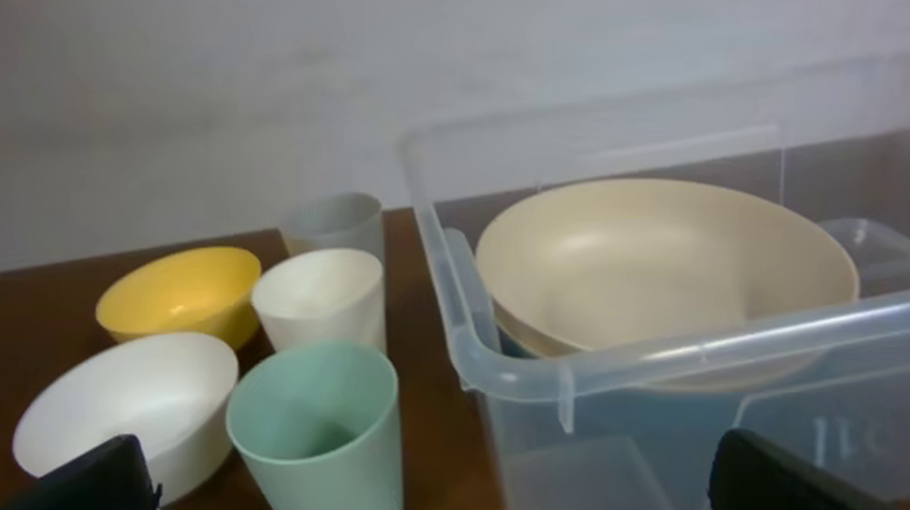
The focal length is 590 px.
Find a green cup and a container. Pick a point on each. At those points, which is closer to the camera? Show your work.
Green cup: at (313, 409), depth ≈ 29.4 cm
Container: at (863, 140), depth ≈ 44.6 cm
Comparison: 29.4 < 44.6
Answer: green cup
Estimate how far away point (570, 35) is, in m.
0.562
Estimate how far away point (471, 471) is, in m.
0.305
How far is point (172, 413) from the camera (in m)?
0.371
